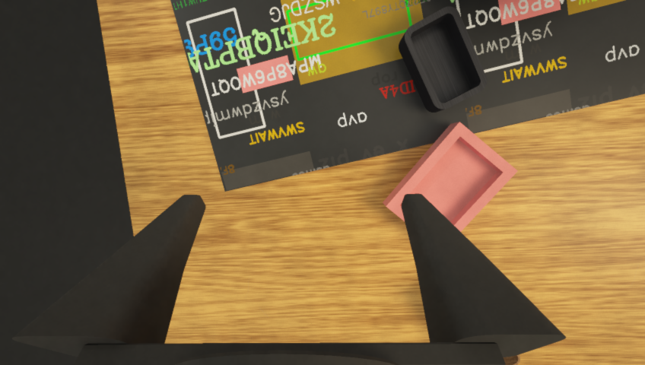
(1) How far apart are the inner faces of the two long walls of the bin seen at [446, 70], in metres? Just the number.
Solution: 0.035
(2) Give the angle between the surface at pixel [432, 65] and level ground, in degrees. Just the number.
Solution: 0
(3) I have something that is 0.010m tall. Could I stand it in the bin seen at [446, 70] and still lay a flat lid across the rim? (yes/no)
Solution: Yes.
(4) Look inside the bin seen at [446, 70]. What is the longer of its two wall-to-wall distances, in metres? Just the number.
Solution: 0.061
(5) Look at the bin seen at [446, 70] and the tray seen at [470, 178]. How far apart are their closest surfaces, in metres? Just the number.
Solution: 0.015
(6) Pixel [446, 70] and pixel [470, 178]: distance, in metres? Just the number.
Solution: 0.096
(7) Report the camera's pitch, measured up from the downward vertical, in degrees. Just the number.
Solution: 8
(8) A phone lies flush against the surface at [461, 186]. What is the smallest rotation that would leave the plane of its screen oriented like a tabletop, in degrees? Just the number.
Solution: 0
